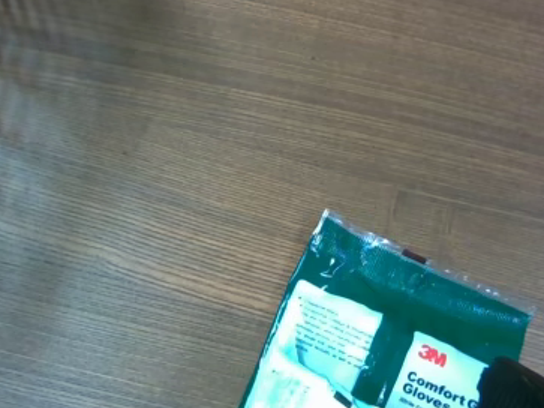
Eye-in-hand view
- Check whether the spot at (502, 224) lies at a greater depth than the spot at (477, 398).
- Yes
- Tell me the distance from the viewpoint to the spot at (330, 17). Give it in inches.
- The distance between the lens and the spot at (330, 17) is 13.6 inches.
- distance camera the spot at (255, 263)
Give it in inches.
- Looking through the camera, the spot at (255, 263) is about 11.5 inches away.
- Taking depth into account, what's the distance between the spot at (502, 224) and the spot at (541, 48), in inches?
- The segment joining the spot at (502, 224) and the spot at (541, 48) has a length of 5.3 inches.
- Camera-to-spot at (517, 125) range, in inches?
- The spot at (517, 125) appears at a camera distance of 13.3 inches.
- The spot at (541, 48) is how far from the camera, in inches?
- Relative to the camera, the spot at (541, 48) sits at a depth of 14.0 inches.
